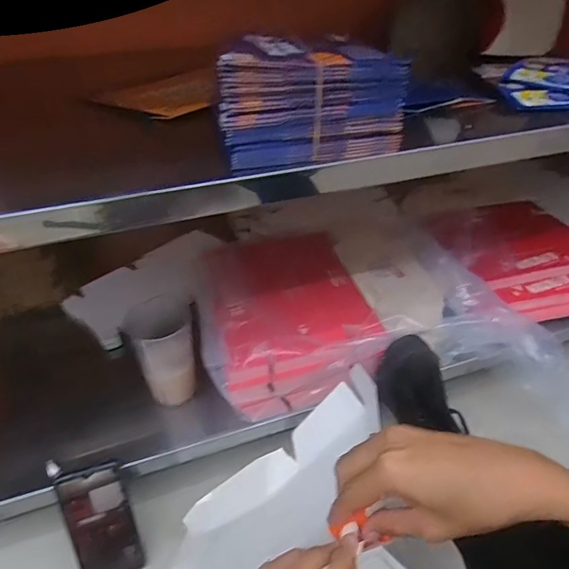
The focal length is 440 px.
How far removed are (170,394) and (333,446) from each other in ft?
0.88

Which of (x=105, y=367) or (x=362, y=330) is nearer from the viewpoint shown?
(x=362, y=330)

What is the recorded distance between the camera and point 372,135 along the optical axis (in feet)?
1.35

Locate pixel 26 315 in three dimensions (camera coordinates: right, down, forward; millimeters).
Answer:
(-453, 55, 766)

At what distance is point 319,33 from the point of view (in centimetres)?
113.9

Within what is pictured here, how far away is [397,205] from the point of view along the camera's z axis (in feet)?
3.00

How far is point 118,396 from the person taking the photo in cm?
74.7

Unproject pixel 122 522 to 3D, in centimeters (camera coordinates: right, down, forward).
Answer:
(-20.4, 29.9, 54.9)

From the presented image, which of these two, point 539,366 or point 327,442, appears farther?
point 539,366

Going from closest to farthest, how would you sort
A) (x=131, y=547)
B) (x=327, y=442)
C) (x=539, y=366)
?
(x=327, y=442) → (x=131, y=547) → (x=539, y=366)

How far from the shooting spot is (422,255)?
790 millimetres

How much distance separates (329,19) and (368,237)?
24.30 inches

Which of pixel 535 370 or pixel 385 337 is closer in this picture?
pixel 385 337

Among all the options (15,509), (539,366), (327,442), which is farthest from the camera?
(539,366)

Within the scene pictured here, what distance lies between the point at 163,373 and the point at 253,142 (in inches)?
13.29

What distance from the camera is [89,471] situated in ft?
1.74

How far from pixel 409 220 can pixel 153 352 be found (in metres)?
0.56

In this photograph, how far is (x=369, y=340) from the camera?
0.62 m

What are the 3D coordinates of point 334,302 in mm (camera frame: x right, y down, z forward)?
(78, 29, 676)

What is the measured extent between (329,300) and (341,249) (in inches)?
7.92

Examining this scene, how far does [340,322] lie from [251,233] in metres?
0.34

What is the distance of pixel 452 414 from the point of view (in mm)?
621

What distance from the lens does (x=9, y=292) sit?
2.455 feet
